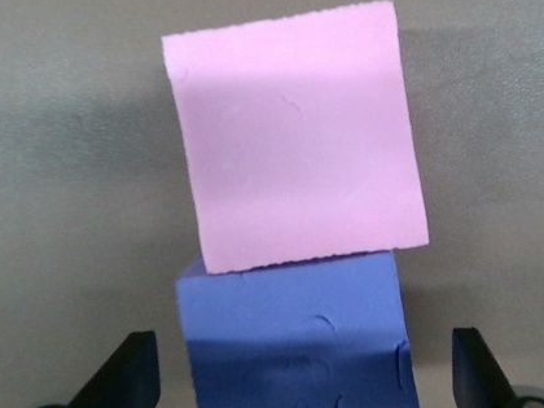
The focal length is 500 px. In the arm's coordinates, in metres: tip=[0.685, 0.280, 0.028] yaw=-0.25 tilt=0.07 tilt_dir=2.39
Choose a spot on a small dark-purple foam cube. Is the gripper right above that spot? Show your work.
Small dark-purple foam cube: pixel (298, 367)
Spot straight below the gripper: (306, 336)
Offset right in the picture ~ 0.002 m
Offset up in the picture ~ 0.008 m (measured parallel to the ground, though from here the point appears below the landing spot)
Picture right, in the arm's axes = (cos(yaw), sin(yaw)) = (cos(-0.25), sin(-0.25)) = (0.969, -0.247)
Picture up, in the arm's axes = (-sin(yaw), cos(yaw)) = (0.247, 0.969)
Move = offset right * picture right + offset up * picture up = 0.002 * (0.969, -0.247) + 0.008 * (0.247, 0.969) = (0.004, 0.007) m
Target = tip + move = (0.685, 0.280) + (0.004, 0.007) = (0.689, 0.287) m
Distance to move = sqrt(0.004**2 + 0.007**2) = 0.008 m
Lined up (within 0.02 m)? 0.008 < 0.02, so yes
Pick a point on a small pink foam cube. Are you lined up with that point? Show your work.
Small pink foam cube: pixel (293, 136)
Spot straight below the gripper: (306, 336)
Offset right in the picture ~ 0.002 m
Offset up in the picture ~ 0.068 m
Picture right, in the arm's axes = (cos(yaw), sin(yaw)) = (cos(-0.25), sin(-0.25)) = (0.969, -0.247)
Picture up, in the arm's axes = (-sin(yaw), cos(yaw)) = (0.247, 0.969)
Move = offset right * picture right + offset up * picture up = 0.002 * (0.969, -0.247) + 0.068 * (0.247, 0.969) = (0.019, 0.065) m
Target = tip + move = (0.685, 0.280) + (0.019, 0.065) = (0.704, 0.345) m
Distance to move = sqrt(0.019**2 + 0.065**2) = 0.068 m
Lined up (within 0.02 m)? 0.068 >= 0.02, so no
